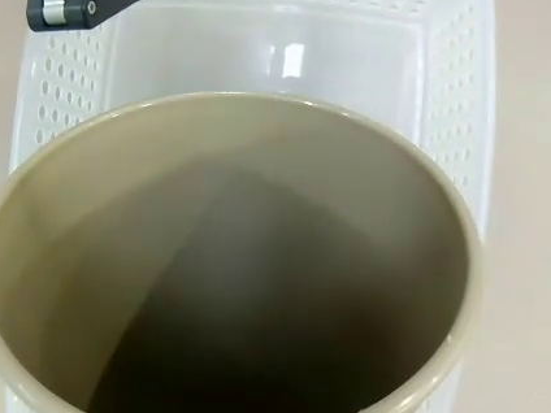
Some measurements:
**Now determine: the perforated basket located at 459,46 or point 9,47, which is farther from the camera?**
point 9,47

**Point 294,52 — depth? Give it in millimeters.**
around 297 mm

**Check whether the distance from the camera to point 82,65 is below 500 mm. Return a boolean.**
true

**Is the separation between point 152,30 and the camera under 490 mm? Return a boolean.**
true

